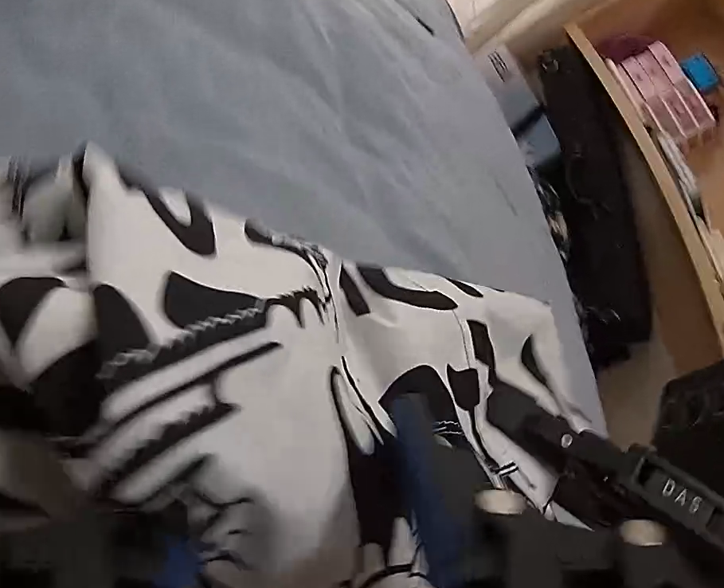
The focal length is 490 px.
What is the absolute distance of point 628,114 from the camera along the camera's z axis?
1.086 metres

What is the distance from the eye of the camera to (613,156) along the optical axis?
112.2 cm

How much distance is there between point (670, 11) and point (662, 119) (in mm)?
347

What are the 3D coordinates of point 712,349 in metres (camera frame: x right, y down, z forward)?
(0.868, 0.136, 0.974)

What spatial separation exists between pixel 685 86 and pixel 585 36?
0.324 metres

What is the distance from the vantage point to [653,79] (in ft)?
3.657

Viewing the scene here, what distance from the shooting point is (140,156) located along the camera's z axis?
27.6 cm

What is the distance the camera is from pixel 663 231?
42.66 inches

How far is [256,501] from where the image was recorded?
84 mm

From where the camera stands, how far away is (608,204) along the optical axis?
3.709ft

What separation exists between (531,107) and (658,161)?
0.405 meters

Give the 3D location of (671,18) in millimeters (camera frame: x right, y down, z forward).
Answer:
(945, -788, 1063)

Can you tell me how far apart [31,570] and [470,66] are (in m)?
1.032

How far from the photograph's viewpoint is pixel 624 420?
1217mm

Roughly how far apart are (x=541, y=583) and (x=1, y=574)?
0.087 meters

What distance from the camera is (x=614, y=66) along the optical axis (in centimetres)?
115.7

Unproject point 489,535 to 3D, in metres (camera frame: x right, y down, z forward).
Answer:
(0.024, 0.042, 0.078)
